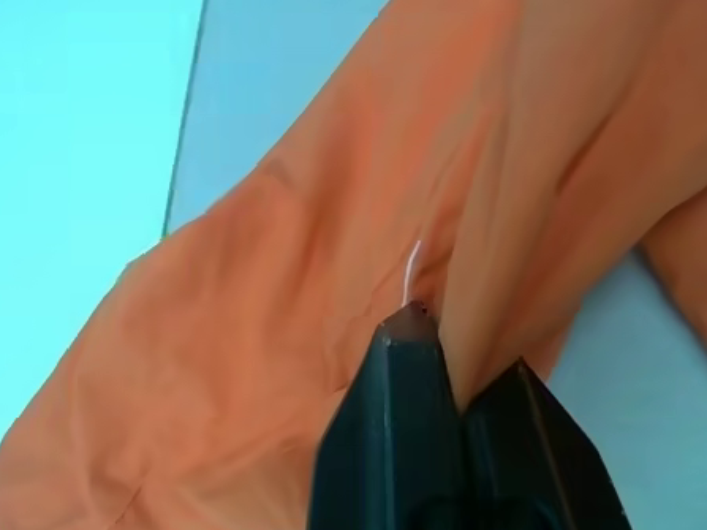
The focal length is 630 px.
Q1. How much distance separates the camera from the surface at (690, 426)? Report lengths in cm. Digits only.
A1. 16

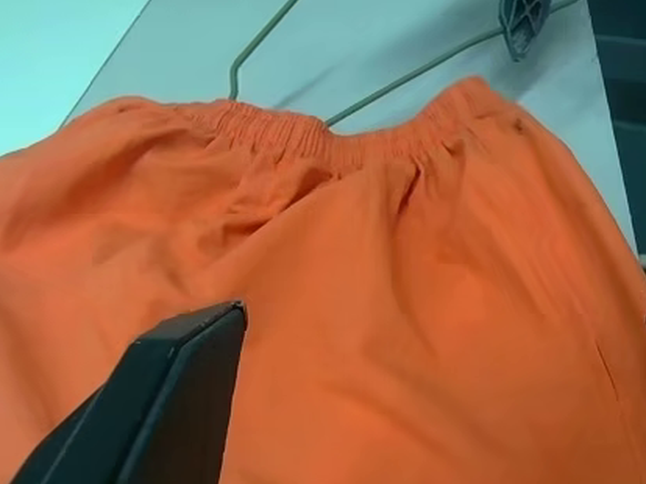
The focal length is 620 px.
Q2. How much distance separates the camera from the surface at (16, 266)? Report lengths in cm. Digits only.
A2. 34

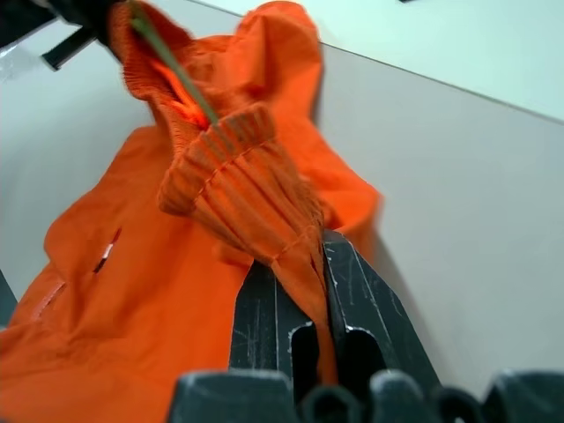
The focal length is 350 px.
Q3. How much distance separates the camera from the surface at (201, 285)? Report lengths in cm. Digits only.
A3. 21

